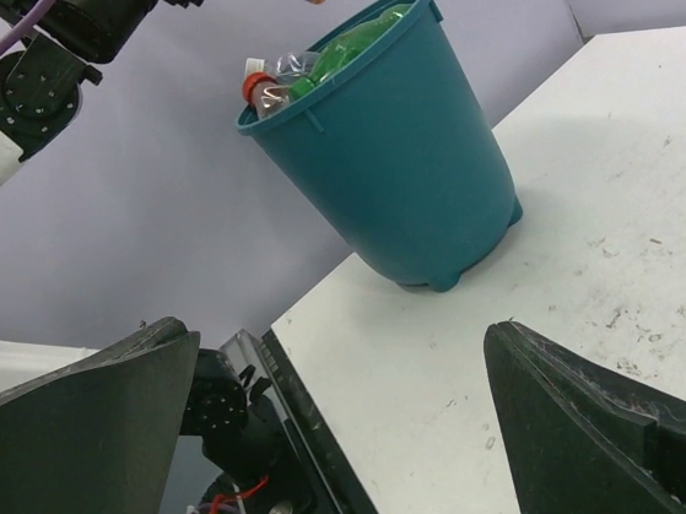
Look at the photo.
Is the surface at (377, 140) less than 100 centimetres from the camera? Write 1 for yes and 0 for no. 1
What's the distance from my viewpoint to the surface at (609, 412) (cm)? I'd say 8.2 centimetres.
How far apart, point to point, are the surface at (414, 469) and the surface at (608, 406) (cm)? About 40.4 centimetres.
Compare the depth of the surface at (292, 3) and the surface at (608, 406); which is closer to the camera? The surface at (608, 406) is the nearer one.
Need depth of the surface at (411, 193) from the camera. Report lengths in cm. I'd estimate 52.6 centimetres.
